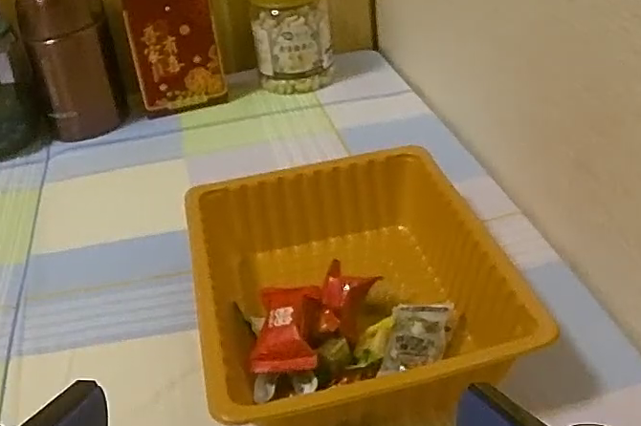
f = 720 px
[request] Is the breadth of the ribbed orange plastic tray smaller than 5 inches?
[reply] no
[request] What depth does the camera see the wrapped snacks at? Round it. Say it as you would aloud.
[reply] twenty inches
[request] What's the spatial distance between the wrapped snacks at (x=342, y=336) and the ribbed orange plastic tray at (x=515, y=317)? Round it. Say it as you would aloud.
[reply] five inches
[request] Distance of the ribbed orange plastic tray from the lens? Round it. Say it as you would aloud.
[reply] eighteen inches
